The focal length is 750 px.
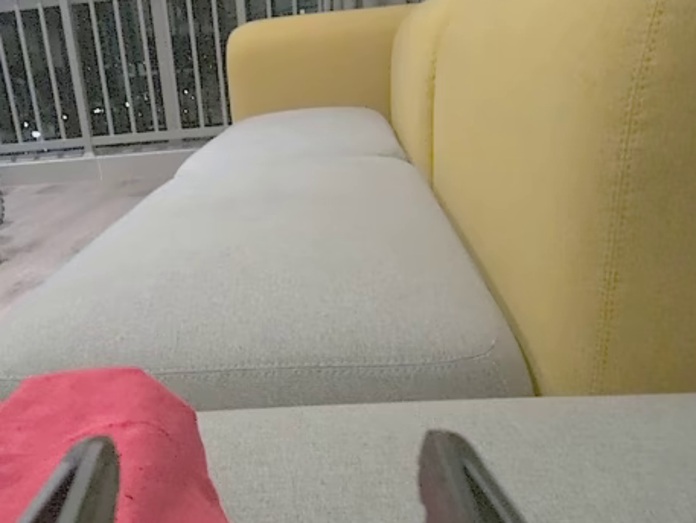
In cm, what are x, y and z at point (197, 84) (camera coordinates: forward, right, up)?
(343.6, -68.4, 80.4)

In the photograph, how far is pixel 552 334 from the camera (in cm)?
63.3

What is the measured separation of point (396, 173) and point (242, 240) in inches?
18.65

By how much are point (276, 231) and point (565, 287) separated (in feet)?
1.351

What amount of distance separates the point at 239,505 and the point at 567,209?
357 mm

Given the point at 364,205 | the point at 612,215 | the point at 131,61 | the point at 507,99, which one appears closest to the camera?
the point at 612,215

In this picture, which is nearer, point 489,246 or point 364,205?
point 489,246

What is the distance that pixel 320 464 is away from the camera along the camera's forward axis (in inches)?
15.48

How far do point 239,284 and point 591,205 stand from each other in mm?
338

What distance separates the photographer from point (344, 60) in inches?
97.98

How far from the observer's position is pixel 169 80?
134.93 inches

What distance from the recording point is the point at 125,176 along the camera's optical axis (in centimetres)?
340.8

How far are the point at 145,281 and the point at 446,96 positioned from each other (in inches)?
27.42

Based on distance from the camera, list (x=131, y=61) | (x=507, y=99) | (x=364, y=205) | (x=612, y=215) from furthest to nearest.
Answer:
(x=131, y=61) > (x=364, y=205) > (x=507, y=99) > (x=612, y=215)

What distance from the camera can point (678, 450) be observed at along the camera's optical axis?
1.316ft

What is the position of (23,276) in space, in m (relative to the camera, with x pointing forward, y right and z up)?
(2.057, -0.920, -0.039)

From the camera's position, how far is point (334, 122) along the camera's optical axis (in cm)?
204.3

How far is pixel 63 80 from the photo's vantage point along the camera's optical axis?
11.172ft

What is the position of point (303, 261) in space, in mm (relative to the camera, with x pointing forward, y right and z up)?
(804, -47, 0)

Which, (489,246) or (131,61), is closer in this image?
(489,246)

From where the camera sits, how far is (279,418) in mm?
459

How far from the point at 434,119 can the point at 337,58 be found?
3.743ft
